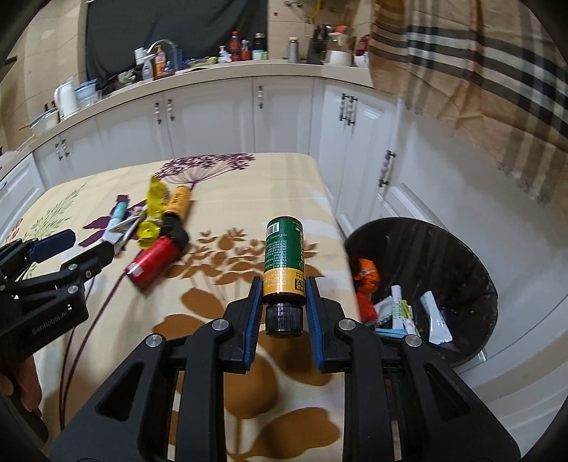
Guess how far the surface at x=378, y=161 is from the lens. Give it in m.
0.636 metres, roughly.
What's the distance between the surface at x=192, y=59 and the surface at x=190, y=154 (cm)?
About 81.3 centimetres, straight-line.
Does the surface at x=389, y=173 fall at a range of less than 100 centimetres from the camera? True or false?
true
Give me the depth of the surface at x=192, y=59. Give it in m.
1.100 metres or so.
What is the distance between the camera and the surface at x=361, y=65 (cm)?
Close to 79.7 centimetres.
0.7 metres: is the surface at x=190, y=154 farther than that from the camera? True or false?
true
